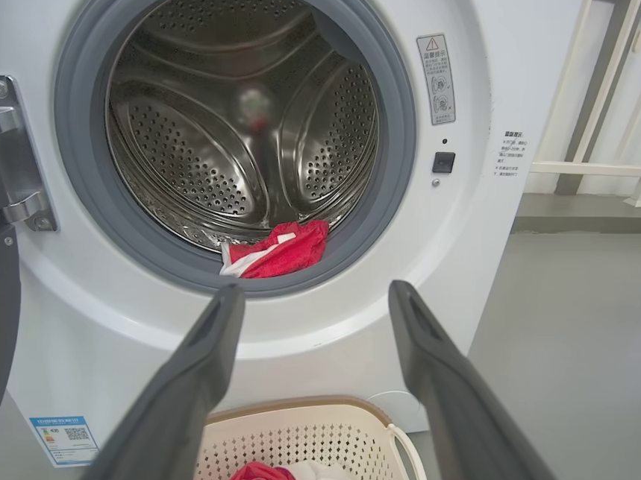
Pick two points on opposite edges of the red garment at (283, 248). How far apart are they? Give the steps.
Real span ≈ 12.4 cm
Edge pixels: (223, 259), (325, 241)
Apparent span = √((325 - 223)² + (259 - 241)²) = 104 px
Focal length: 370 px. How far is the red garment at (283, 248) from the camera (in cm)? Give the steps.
Distance from the camera = focal length × real span / apparent span = 370 × 12.4 / 104 = 44.1 cm
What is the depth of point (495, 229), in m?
0.41
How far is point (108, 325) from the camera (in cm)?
39.0
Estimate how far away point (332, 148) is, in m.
0.70
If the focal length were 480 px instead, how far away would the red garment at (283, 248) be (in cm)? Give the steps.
Distance from the camera = focal length × real span / apparent span = 480 × 12.4 / 104 = 57.2 cm
